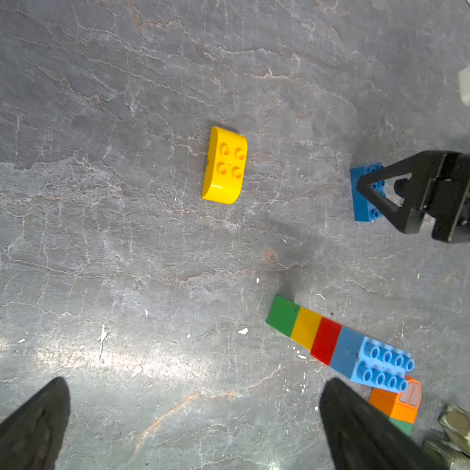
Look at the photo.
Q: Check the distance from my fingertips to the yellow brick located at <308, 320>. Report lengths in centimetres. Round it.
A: 19
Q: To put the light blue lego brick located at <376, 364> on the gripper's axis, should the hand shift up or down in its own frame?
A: down
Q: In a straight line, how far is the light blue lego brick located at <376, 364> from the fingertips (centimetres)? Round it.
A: 17
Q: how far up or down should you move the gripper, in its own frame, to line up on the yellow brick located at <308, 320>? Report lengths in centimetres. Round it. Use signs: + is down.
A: 9
